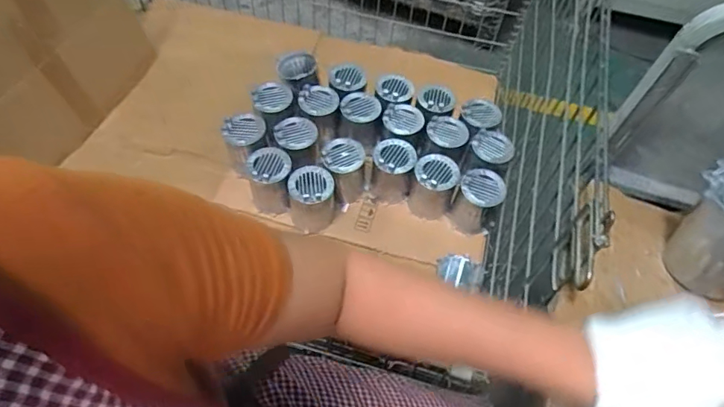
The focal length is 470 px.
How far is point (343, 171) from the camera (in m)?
0.95
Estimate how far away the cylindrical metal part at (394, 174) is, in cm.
100.4
